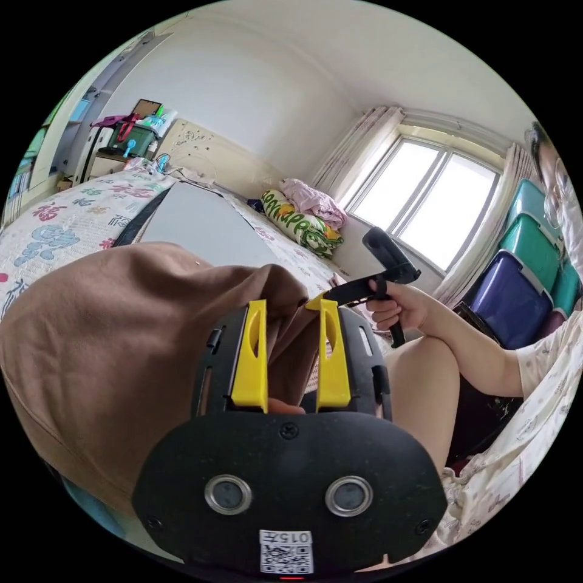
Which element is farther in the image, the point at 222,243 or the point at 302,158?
the point at 302,158

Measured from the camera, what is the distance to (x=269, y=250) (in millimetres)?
777

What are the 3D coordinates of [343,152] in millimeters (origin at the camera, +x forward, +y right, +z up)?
(2136, 807, 2387)

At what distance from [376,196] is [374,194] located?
6.5cm

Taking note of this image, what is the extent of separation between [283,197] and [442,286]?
2.118 meters

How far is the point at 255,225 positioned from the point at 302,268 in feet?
2.040

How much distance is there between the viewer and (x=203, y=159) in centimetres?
171.9

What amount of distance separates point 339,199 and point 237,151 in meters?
1.718

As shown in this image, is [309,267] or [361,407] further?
[309,267]

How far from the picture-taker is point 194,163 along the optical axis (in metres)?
1.679

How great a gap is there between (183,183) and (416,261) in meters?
2.531

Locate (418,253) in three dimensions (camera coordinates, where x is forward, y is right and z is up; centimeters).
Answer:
(149.2, 131.8, 47.0)

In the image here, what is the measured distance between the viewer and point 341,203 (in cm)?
226.1

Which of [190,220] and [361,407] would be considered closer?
[361,407]

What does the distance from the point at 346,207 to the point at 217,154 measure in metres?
2.126

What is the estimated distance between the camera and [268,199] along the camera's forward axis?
2.155 metres

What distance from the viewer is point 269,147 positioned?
6.863 ft

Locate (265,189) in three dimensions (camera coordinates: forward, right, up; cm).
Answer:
(253.9, -48.7, 183.1)

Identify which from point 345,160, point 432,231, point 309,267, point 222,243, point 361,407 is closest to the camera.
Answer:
point 361,407

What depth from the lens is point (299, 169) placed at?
2562mm

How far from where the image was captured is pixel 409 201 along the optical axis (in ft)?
5.831

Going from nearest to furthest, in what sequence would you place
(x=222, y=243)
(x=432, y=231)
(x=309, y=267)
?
1. (x=222, y=243)
2. (x=309, y=267)
3. (x=432, y=231)

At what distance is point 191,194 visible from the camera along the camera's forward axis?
95.2cm
